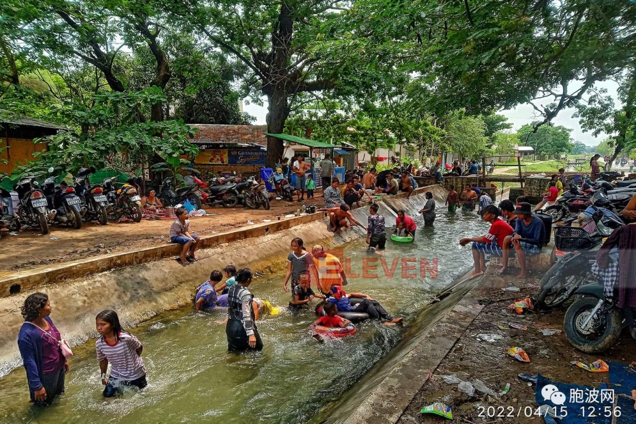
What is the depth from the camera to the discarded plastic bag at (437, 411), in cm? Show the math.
Edge pixels: (420, 409), (453, 416)
Real size parallel to the image plane ≈ 27.5 cm
Size in the image = √((453 − 420)² + (416 − 409)²) = 34 px
Focal length ≈ 390 px
Distance = focal length × real size ÷ size in the image = 390 × 27.5 ÷ 34 = 315.4 cm
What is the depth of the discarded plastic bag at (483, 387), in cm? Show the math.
Edge pixels: (473, 380), (494, 395)
Real size parallel to the image plane ≈ 23.8 cm
Size in the image = √((494 − 473)² + (395 − 380)²) = 26 px
Distance = focal length × real size ÷ size in the image = 390 × 23.8 ÷ 26 = 357.0 cm
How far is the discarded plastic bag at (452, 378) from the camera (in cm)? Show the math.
Edge pixels: (443, 380), (461, 379)
Real size parallel to the image plane ≈ 17.1 cm
Size in the image = √((461 − 443)² + (380 − 379)²) = 18 px
Distance = focal length × real size ÷ size in the image = 390 × 17.1 ÷ 18 = 370.5 cm
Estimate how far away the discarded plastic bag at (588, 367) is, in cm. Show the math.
Edge pixels: (572, 364), (607, 364)
Real size parallel to the image plane ≈ 34.7 cm
Size in the image = 607 − 572 = 35 px
Distance = focal length × real size ÷ size in the image = 390 × 34.7 ÷ 35 = 386.7 cm
